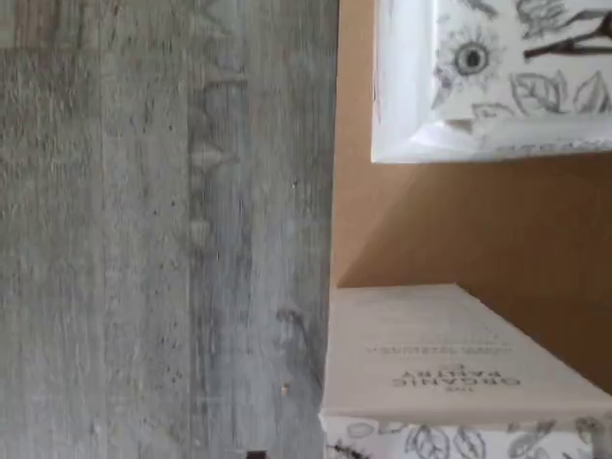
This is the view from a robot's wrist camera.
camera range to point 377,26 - 0.23 m.
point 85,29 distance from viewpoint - 0.36 m.
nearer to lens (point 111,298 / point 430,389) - Point 430,389.
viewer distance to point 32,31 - 0.36 m.
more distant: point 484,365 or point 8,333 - Point 8,333.
